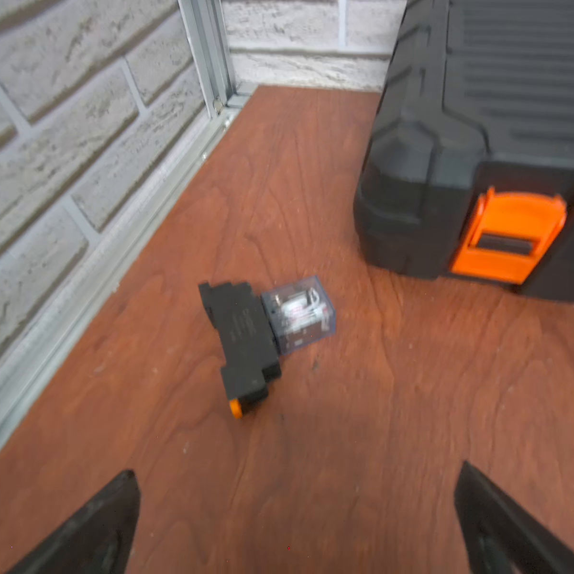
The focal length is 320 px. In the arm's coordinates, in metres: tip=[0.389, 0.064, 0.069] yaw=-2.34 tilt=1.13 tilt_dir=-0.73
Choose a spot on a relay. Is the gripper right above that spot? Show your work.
Relay: at (261, 338)
Spot straight below the gripper: (311, 506)
Offset right in the picture: about -0.022 m
Offset up in the picture: about 0.066 m
Picture right, in the arm's axes = (cos(yaw), sin(yaw)) = (cos(-2.34), sin(-2.34)) = (-0.696, -0.718)
Picture up, in the arm's axes = (-sin(yaw), cos(yaw)) = (0.718, -0.696)
Move = offset right * picture right + offset up * picture up = -0.022 * (-0.696, -0.718) + 0.066 * (0.718, -0.696) = (0.063, -0.030) m
Goal = tip + move = (0.389, 0.064) + (0.063, -0.030) = (0.452, 0.034) m
Distance to move = sqrt(0.063^2 + (-0.030)^2) = 0.070 m
Lined up (within 0.02 m)? 0.070 >= 0.02, so no
